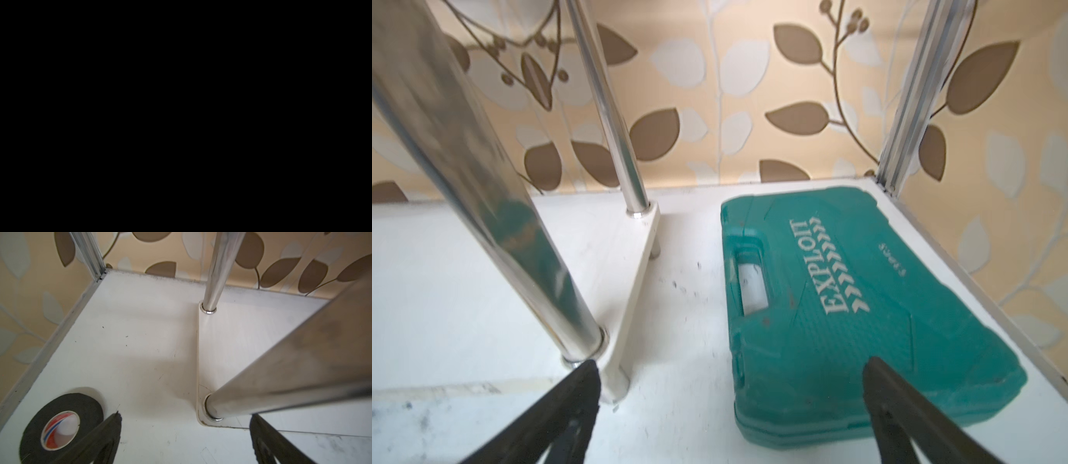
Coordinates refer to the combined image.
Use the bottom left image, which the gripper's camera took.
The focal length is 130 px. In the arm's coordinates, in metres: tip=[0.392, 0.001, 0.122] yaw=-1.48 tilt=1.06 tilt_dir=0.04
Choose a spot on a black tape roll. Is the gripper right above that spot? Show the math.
Black tape roll: at (60, 424)
Going straight down, the gripper lands at: (177, 430)
Error right in the picture ≈ -0.169 m
Error up in the picture ≈ 0.005 m
Picture right, in the arm's axes = (cos(yaw), sin(yaw)) = (cos(-1.48), sin(-1.48)) = (0.091, -0.996)
Picture up, in the arm's axes = (-sin(yaw), cos(yaw)) = (0.996, 0.091)
Move = error right × picture right + error up × picture up = -0.169 × (0.091, -0.996) + 0.005 × (0.996, 0.091) = (-0.010, 0.169) m
Goal = tip + move = (0.392, 0.001) + (-0.010, 0.169) = (0.382, 0.170) m
Distance to move = √((-0.010)² + 0.169²) = 0.169 m
Lined up (within 0.02 m)? 0.169 ≥ 0.02, so no
